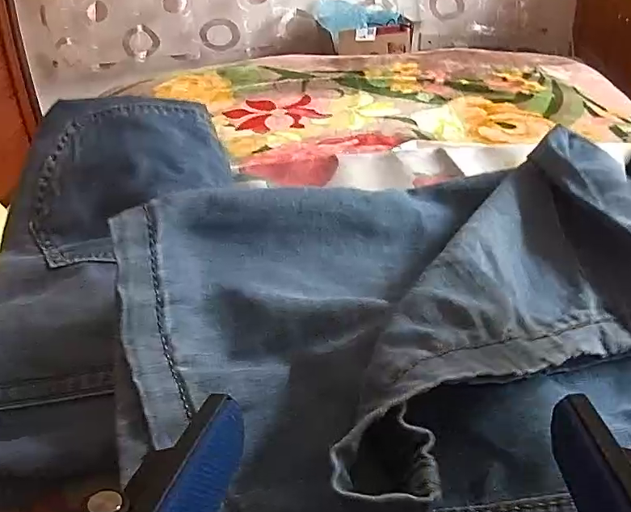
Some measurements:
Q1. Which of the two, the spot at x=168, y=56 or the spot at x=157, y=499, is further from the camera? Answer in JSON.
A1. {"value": "spot at x=168, y=56"}

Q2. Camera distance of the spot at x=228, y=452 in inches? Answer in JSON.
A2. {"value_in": 4.2}

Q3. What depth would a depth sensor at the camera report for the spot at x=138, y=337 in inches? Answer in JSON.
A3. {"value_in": 6.2}

